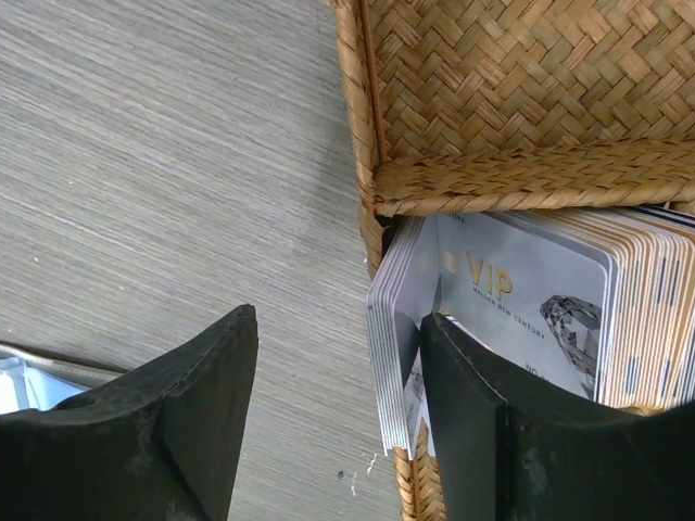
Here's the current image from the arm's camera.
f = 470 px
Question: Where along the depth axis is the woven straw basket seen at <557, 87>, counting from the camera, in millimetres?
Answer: 172 millimetres

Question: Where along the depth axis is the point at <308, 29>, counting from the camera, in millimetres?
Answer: 173 millimetres

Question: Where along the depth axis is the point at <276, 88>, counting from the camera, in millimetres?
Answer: 183 millimetres

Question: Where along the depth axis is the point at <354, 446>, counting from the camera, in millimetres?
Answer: 261 millimetres

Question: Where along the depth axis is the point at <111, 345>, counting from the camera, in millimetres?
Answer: 250 millimetres

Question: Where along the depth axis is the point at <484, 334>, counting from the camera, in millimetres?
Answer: 148 millimetres

